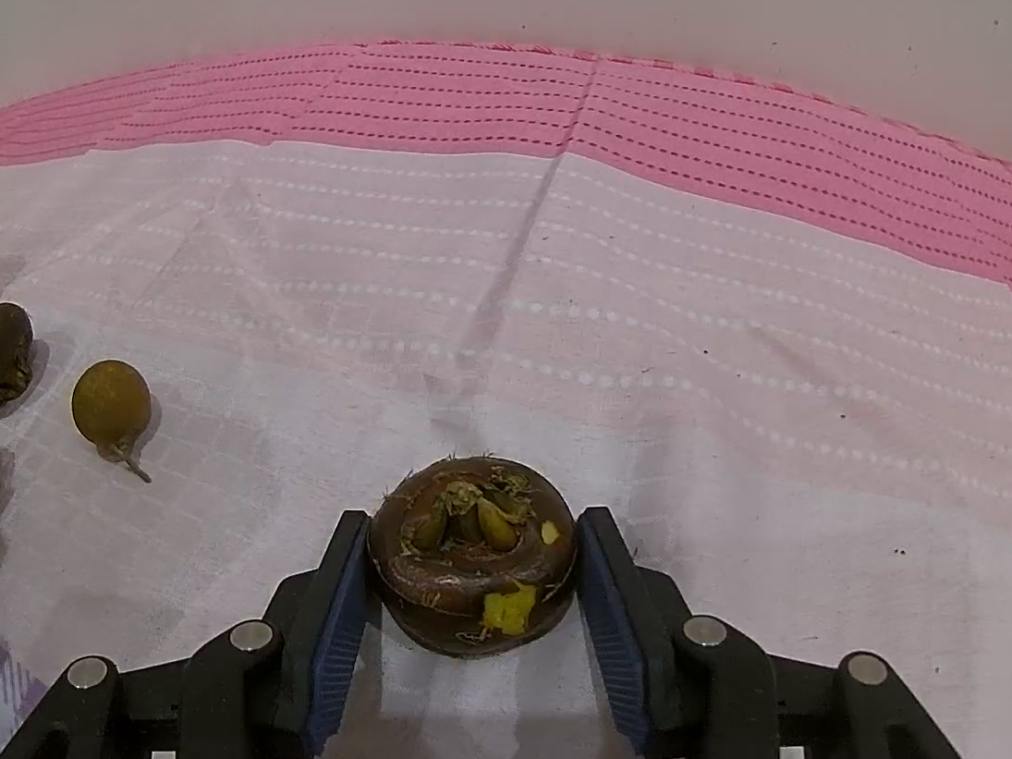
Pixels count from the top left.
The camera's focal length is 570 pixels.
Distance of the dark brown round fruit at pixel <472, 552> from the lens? About 4.1 in.
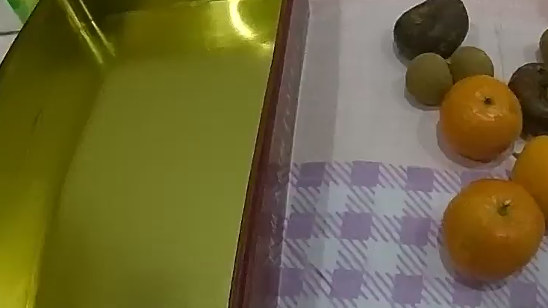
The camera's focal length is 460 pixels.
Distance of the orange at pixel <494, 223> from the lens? About 6.8 in.
